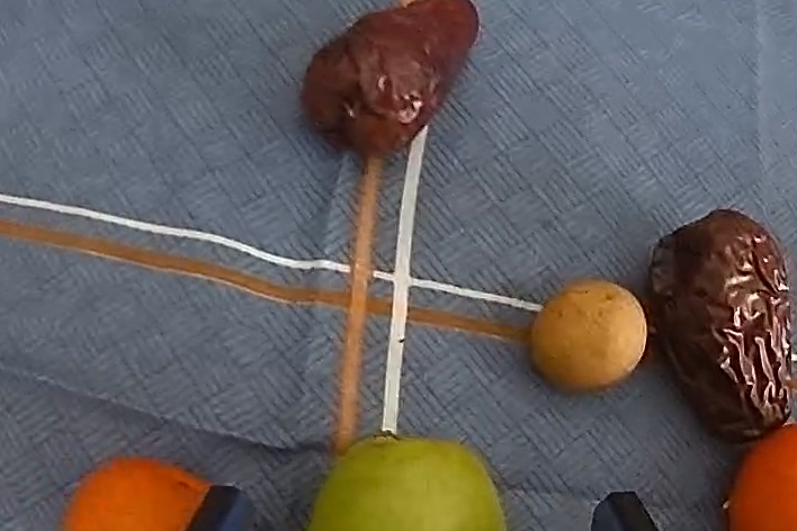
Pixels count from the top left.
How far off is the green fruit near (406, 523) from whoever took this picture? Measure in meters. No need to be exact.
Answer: Approximately 0.12 meters.
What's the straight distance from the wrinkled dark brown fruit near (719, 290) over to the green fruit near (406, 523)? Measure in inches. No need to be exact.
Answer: It's about 3 inches.
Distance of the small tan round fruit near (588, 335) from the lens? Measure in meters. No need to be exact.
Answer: Approximately 0.14 meters.
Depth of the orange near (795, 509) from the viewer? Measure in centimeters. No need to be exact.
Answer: Approximately 13 centimeters.
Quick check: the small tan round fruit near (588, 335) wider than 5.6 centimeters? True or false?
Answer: False
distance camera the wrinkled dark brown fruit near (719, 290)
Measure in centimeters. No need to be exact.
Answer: Depth: 14 centimeters.
